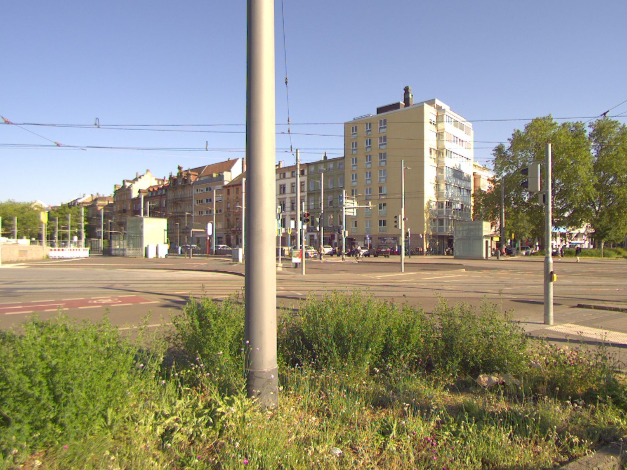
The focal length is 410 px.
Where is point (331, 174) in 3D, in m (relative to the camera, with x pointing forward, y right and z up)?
(75.05, 3.39, 10.78)

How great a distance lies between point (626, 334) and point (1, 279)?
2019 cm

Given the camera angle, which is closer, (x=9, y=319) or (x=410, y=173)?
(x=9, y=319)

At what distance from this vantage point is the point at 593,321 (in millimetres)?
7943

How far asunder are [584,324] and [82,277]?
17.7m

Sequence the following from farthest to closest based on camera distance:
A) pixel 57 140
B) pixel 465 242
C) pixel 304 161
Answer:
1. pixel 304 161
2. pixel 465 242
3. pixel 57 140

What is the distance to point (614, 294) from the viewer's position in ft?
38.8

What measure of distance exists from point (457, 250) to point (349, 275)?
32.3m

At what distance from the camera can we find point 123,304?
32.5ft

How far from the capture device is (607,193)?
62526 millimetres

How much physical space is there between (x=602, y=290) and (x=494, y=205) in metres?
50.9

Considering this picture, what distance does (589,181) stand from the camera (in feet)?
184

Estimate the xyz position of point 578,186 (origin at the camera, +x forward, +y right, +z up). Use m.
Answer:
(56.69, 37.27, 6.58)

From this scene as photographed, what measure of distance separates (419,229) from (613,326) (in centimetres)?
5672

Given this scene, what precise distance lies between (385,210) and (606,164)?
101 feet

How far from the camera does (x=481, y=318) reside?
8494mm

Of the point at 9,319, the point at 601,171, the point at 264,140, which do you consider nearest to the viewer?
the point at 264,140

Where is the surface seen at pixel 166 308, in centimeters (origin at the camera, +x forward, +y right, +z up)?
(931, -335, -162)

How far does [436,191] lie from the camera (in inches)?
2606

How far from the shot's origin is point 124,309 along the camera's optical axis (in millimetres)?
9222

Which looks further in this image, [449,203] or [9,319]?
[449,203]

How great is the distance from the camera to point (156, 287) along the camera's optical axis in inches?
537

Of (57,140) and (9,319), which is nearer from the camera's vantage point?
(9,319)
